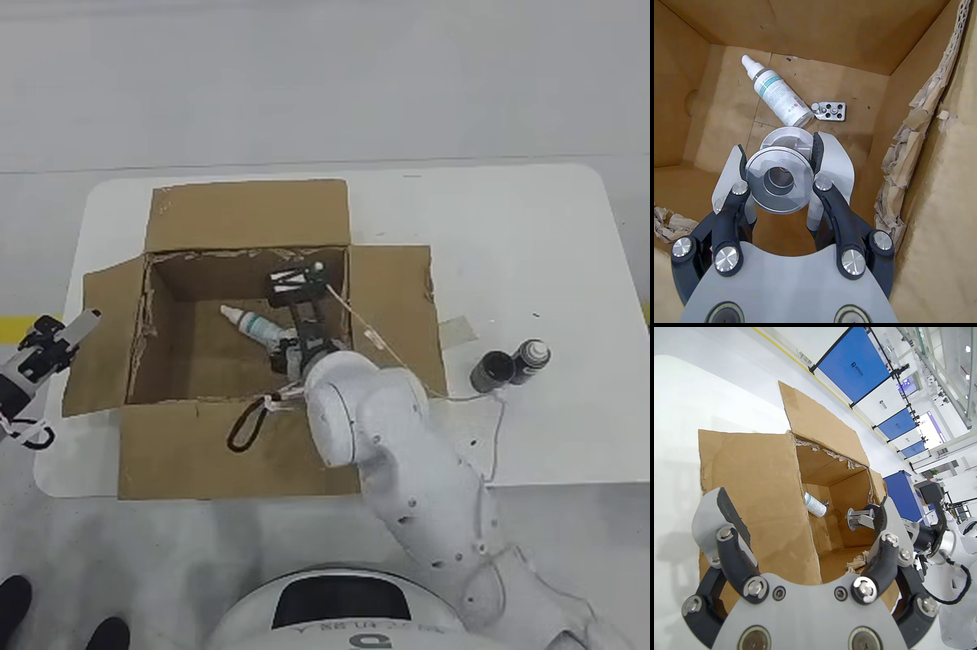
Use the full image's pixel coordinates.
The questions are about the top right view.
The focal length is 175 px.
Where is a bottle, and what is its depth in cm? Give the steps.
Position in the image: (776, 97)
Edges: (763, 99), (784, 81)
Span in the image = sqrt((784 - 763)^2 + (99 - 81)^2) = 28 px
True span: about 3.9 cm
Depth = focal length * true span / span in the image = 175 * 3.9 / 28 = 24.4 cm
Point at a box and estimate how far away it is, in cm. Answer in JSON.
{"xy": [828, 28], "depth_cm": 17.5}
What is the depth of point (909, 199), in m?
0.101
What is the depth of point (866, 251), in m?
0.072
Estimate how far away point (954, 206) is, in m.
0.091
